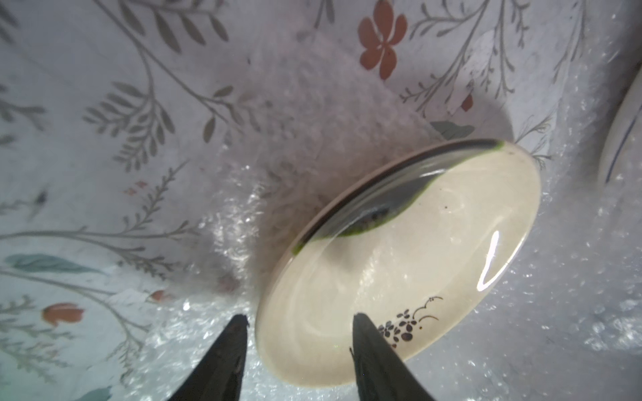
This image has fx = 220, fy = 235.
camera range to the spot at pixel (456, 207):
10.4 cm.
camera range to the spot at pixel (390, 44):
7.0 cm.
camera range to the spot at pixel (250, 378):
12.9 cm.
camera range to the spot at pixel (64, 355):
9.0 cm.
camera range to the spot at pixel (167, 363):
10.6 cm.
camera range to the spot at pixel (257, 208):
8.2 cm.
